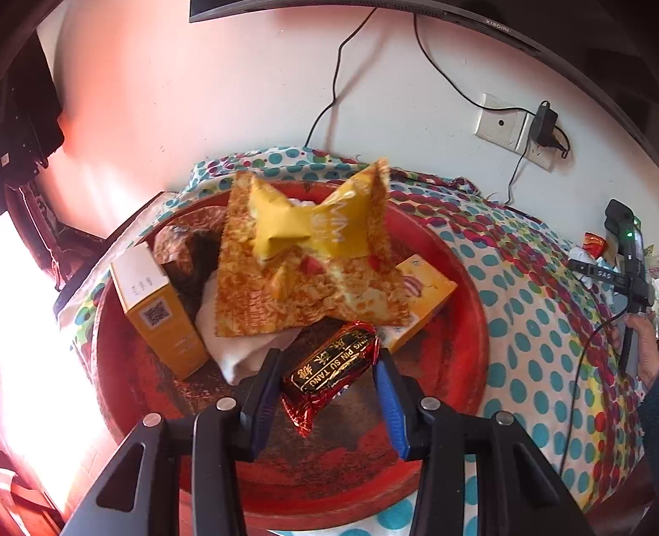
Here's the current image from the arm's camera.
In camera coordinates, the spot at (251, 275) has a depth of 15.3 cm.
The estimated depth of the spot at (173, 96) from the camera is 43.5 cm.
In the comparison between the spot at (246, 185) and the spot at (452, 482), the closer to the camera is the spot at (452, 482).
